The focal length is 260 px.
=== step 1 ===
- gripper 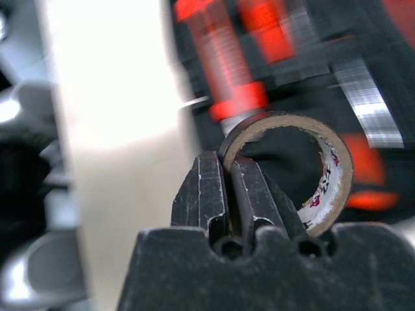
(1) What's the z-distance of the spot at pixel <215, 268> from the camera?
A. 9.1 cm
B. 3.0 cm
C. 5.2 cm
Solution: C. 5.2 cm
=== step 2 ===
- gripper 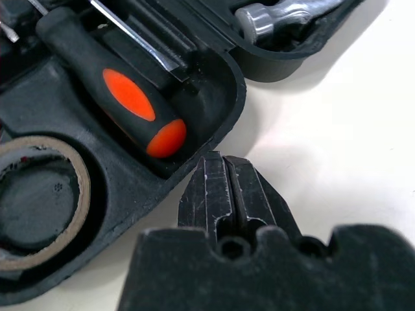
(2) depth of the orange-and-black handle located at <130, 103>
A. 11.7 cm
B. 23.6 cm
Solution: A. 11.7 cm
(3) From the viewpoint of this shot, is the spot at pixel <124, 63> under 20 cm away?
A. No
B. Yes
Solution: B. Yes
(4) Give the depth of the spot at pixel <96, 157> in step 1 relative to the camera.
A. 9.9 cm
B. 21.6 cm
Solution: B. 21.6 cm
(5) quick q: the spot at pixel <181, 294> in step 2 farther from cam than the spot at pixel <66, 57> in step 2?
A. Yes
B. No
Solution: B. No
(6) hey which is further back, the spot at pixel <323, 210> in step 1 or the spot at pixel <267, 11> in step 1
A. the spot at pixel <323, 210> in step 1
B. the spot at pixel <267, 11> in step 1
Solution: B. the spot at pixel <267, 11> in step 1
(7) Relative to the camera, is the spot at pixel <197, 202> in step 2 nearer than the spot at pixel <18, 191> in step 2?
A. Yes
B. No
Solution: A. Yes
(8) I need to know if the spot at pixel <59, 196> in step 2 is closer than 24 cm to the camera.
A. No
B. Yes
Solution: B. Yes
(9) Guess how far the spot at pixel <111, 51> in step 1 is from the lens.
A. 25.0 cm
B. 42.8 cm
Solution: A. 25.0 cm
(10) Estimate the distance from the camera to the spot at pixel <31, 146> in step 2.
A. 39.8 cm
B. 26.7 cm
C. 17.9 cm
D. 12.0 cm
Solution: D. 12.0 cm
